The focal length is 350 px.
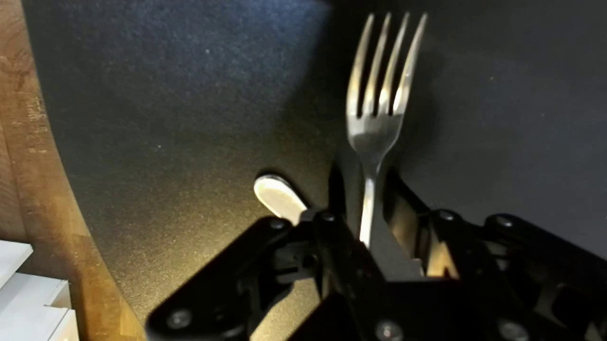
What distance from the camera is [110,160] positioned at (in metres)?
0.161

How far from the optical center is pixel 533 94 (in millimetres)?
144

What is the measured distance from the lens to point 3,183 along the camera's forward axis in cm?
111.7

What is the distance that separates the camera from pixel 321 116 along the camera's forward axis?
149 mm

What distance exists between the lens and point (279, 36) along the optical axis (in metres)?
0.131

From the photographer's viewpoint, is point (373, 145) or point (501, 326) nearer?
point (501, 326)

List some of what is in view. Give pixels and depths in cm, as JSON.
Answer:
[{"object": "metal fork", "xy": [374, 128], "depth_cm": 14.3}, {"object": "black round table", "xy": [190, 132], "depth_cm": 15.3}]

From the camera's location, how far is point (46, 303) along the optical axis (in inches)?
49.49

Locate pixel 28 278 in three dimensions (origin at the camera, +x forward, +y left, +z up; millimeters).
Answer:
(1308, 1041, -404)

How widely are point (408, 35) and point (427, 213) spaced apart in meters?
0.068

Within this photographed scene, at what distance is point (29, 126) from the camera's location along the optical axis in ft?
3.290

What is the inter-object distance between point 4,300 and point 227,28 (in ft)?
5.189

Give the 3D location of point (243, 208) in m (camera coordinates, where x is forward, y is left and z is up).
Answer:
(0.177, 0.032, -0.019)

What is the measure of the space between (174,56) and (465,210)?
0.154 meters

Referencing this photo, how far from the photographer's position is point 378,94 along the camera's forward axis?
0.139 meters

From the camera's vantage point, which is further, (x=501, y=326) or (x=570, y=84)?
(x=570, y=84)

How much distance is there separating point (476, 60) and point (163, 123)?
131mm

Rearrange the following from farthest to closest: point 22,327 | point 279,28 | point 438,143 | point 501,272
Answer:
point 22,327 > point 438,143 > point 279,28 > point 501,272
